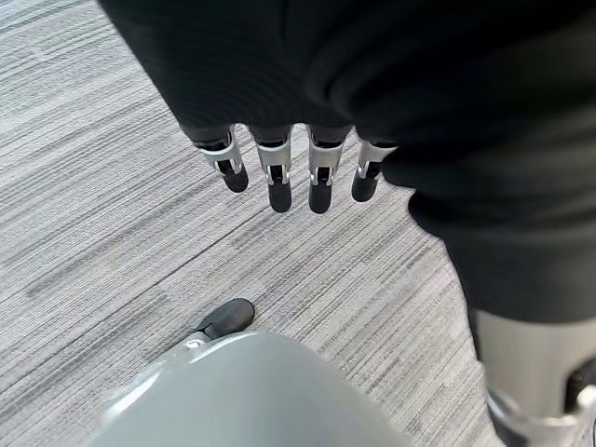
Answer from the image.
From where the picture was taken, point <463, 358> is about 65.1 centimeters away.
From where the picture was taken, point <15, 165> is about 54.6 centimeters away.
From where the picture was taken, point <165, 170> is about 59.7 centimeters away.
From where the picture was taken, point <314, 130> is about 12.5 centimeters away.
From where the picture was taken, point <91, 44> is about 63.4 centimeters away.
From where the picture was taken, point <20, 68> is about 59.2 centimeters away.
